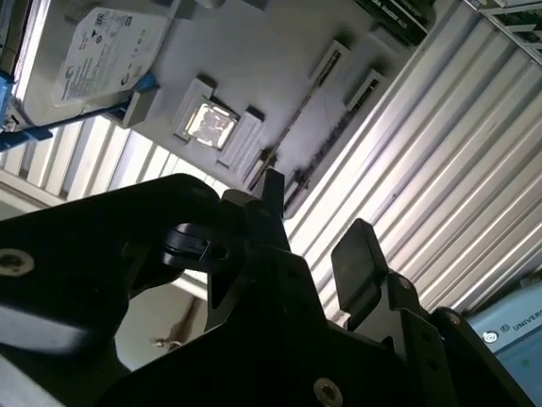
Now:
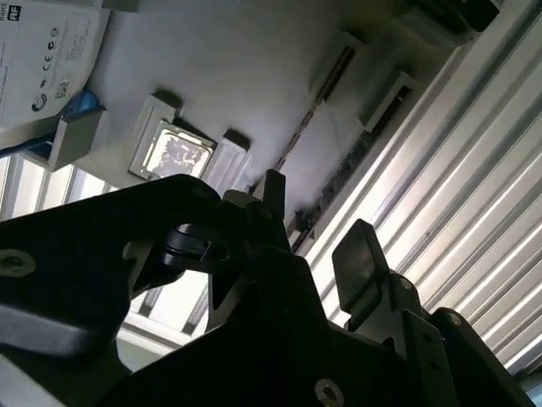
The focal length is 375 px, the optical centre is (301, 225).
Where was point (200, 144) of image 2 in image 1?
[228, 115]
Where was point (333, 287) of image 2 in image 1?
[321, 233]
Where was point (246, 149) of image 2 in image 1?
[262, 121]
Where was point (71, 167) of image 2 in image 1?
[128, 130]
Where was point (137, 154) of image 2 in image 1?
[182, 121]
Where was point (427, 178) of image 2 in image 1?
[392, 149]
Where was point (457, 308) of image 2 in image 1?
[416, 254]
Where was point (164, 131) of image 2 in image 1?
[203, 105]
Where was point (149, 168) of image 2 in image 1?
[190, 132]
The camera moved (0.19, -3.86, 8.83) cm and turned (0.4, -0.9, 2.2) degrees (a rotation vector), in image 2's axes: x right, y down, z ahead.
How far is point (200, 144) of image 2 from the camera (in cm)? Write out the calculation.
Match in image 1: (228, 115)
Lens distortion: small
With the camera's turn undone = (228, 115) rotated by (-0.4, 0.9, -2.2) degrees = (230, 121)
Disparity in x = 230 - 200 = 30 px
Pixels from centre = 230 - 301 = -71 px
Depth = (focal length * move right - pixels from centre * move ahead) / disparity = (375 * 0.19 - (-71) * 8.83) / 30 = (71.25 - (-626.93)) / 30 = 698.18 / 30 = 23.3 cm
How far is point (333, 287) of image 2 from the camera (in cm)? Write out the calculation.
Match in image 1: (321, 233)
Lens distortion: small
With the camera's turn undone = (321, 233) rotated by (-0.4, 0.9, -2.2) degrees = (327, 235)
Disparity in y = 235 - 287 = -52 px
Pixels from centre = 235 - 225 = 10 px
Depth = (focal length * move down - pixels from centre * move ahead) / disparity = (375 * (-3.86) - 10 * 8.83) / (-52) = (-1447.5 - 88.3) / (-52) = -1535.8 / (-52) = 29.5 cm
